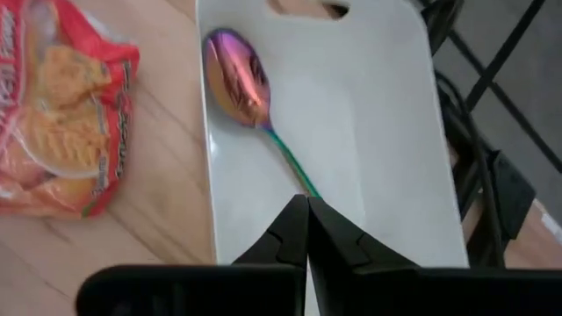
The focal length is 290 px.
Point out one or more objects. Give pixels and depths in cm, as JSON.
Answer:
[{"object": "iridescent spoon", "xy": [237, 75], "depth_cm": 18.3}]

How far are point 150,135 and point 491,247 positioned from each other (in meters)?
0.302

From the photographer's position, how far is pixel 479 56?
5.422 ft

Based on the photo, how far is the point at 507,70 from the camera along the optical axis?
1.723 m

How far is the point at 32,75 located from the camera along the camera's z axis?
140 mm

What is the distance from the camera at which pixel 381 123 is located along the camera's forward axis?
0.201m

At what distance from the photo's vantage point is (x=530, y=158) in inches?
65.93

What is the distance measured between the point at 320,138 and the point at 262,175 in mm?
58

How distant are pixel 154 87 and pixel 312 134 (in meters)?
0.121

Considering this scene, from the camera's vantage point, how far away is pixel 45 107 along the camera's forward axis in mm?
141

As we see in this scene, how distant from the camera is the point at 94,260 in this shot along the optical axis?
0.171 m

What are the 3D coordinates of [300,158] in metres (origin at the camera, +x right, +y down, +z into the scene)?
(0.015, 0.000, 0.224)

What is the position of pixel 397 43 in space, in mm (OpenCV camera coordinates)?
(71, -71, 173)

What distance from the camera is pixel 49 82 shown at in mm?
144

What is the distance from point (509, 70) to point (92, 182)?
2.253 meters

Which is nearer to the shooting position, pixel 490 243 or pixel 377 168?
pixel 377 168

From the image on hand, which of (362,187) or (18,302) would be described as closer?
(18,302)

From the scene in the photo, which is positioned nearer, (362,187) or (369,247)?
(369,247)
